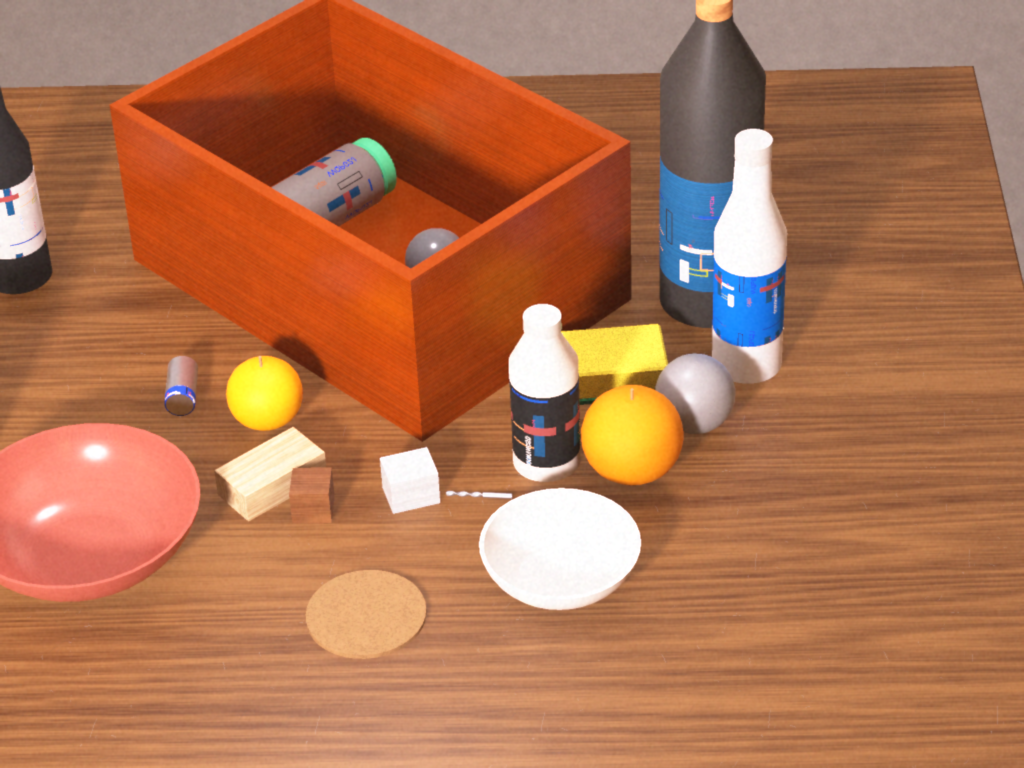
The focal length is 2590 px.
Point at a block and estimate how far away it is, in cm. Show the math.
Location: (266, 473)
Opposite edges: (224, 499), (317, 447)
Span in the image = sqrt((317 - 224)^2 + (499 - 447)^2) = 107 px
Real span: about 8.7 cm
Distance = focal length * real span / span in the image = 2590 * 8.7 / 107 = 210.6 cm
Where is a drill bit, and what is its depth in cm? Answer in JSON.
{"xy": [480, 494], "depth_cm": 210.7}
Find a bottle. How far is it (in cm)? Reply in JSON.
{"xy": [702, 151], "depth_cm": 215.1}
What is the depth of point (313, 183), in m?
2.349
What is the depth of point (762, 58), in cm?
405.1
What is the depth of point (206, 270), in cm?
228.7
